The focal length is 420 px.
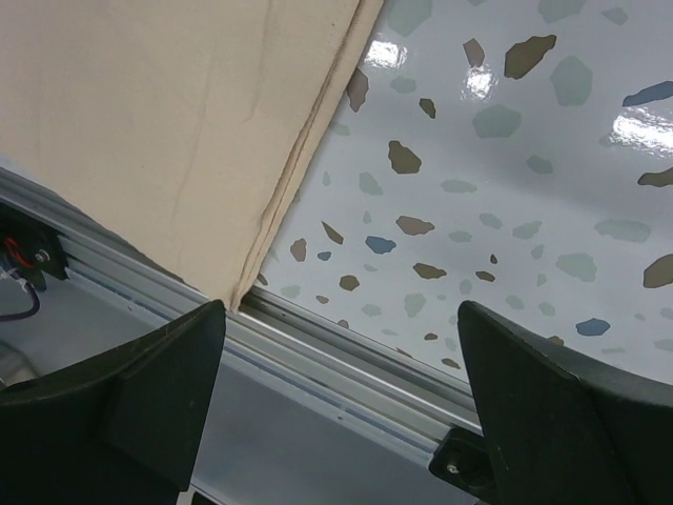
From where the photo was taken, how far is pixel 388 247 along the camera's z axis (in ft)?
0.795

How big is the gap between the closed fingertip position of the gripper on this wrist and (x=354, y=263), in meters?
0.113

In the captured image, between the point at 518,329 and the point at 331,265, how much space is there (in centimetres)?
16.9

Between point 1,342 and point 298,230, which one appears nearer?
point 298,230

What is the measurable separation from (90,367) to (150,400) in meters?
0.015

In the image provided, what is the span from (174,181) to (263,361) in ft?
0.590

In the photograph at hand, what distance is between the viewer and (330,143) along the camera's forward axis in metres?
0.218

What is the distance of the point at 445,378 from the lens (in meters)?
0.292

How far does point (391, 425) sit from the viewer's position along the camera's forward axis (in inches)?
13.77

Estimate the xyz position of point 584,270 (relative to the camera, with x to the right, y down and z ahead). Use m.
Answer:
(0.116, 0.006, 0.199)

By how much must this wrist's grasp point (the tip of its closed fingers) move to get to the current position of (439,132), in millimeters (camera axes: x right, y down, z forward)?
(45, -76, 41)

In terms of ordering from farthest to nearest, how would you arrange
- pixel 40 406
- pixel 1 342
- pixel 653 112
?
pixel 1 342 > pixel 653 112 > pixel 40 406

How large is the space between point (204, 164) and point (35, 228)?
26.0 centimetres

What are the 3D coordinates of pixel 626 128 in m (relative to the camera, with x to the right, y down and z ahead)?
(0.109, -0.050, 0.158)

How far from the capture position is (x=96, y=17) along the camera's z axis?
8.98 inches

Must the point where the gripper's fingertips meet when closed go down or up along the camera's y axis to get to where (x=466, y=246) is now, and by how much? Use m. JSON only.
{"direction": "up", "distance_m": 0.024}

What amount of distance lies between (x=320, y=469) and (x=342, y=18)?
44.9cm

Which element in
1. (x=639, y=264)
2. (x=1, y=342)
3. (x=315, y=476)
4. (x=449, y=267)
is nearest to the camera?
(x=639, y=264)

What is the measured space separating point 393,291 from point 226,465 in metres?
0.479

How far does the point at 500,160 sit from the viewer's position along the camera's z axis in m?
0.186

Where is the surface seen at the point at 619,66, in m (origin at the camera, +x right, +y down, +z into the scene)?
(0.100, -0.070, 0.148)

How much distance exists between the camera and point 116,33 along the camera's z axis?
0.228 m

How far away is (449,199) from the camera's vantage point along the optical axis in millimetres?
208

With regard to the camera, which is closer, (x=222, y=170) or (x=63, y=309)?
(x=222, y=170)

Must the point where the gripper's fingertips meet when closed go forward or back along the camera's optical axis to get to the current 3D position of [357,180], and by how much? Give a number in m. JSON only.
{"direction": "forward", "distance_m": 0.075}

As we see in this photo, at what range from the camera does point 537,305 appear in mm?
222
